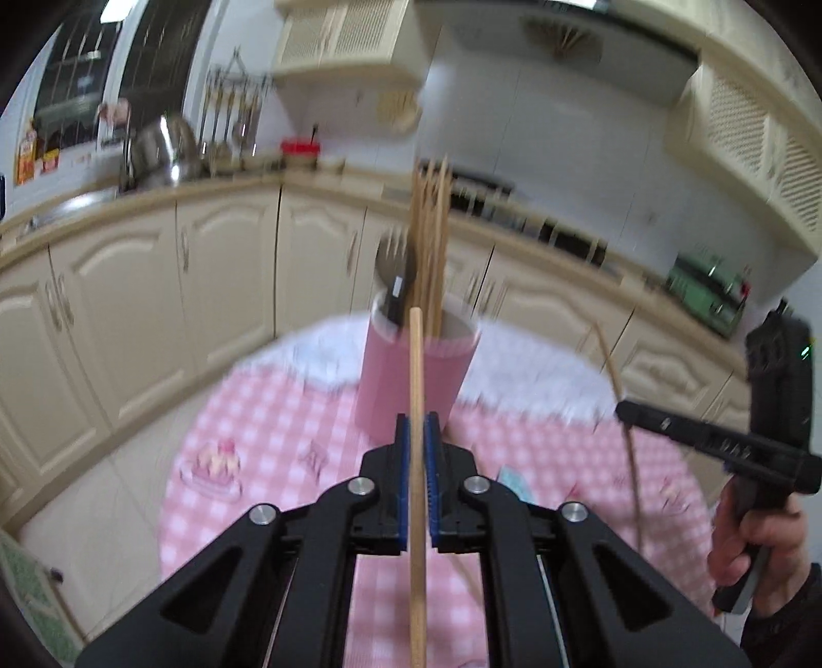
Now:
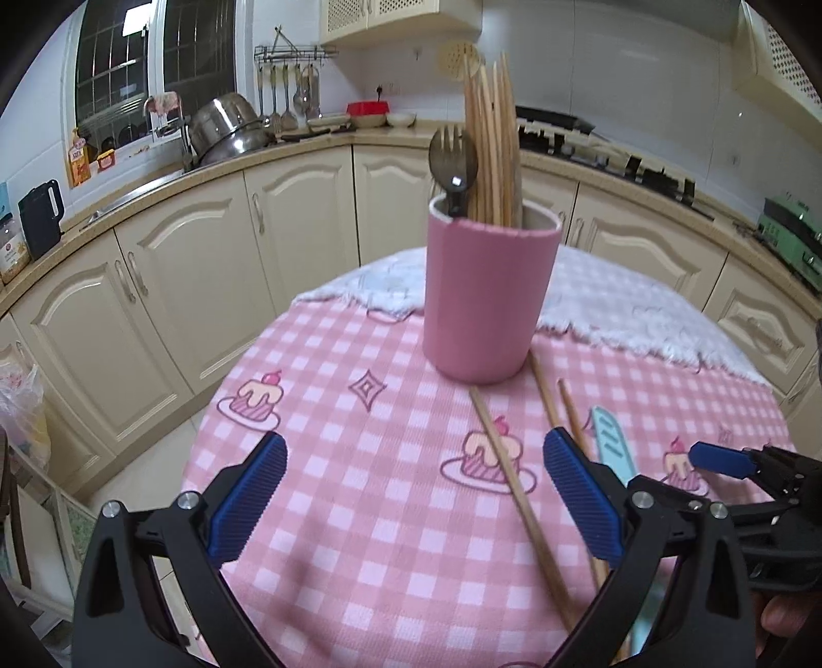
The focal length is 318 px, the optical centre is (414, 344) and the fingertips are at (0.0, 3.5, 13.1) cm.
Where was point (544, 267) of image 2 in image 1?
[461, 370]
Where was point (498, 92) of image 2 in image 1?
[441, 202]
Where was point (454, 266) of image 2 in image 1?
[390, 370]
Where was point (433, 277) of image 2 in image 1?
[371, 374]
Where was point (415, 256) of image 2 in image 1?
[342, 328]
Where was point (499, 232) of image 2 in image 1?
[431, 349]
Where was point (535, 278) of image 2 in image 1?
[456, 375]
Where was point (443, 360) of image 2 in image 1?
[375, 431]
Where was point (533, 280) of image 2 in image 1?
[451, 380]
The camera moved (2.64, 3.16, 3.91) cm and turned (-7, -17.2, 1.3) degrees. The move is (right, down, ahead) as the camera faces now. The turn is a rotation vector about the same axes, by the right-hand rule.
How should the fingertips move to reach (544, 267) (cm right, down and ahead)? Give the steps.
Match in image 1: (461, 370)
Lens distortion: too large to triangulate
Estimated depth ≈ 16.0 cm
Right of the camera ≈ 7.1 cm
Down from the camera ≈ -4.2 cm
From the fingertips = (right, down, depth) − fingertips = (7.1, -4.2, 16.0) − (0.0, 3.5, 13.1) = (7.1, -7.7, 2.9) cm
Between the fingers? no
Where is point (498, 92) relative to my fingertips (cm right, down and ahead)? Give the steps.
Match in image 1: (441, 202)
Lens distortion: too large to triangulate
Estimated depth ≈ 17.3 cm
Right of the camera ≈ 6.2 cm
Down from the camera ≈ -18.6 cm
From the fingertips = (right, down, depth) − fingertips = (6.2, -18.6, 17.3) − (0.0, 3.5, 13.1) = (6.2, -22.1, 4.2) cm
Between the fingers? no
